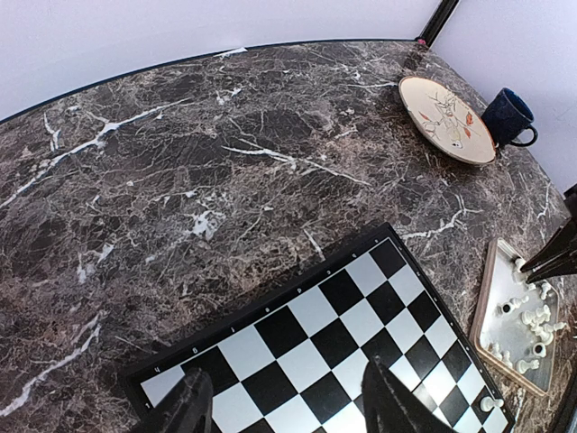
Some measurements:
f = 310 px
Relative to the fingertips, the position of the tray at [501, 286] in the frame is higher.
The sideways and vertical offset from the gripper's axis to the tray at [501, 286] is 28.2 centimetres to the right and 12.5 centimetres down.
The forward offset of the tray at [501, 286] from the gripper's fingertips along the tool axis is 19.9 centimetres.
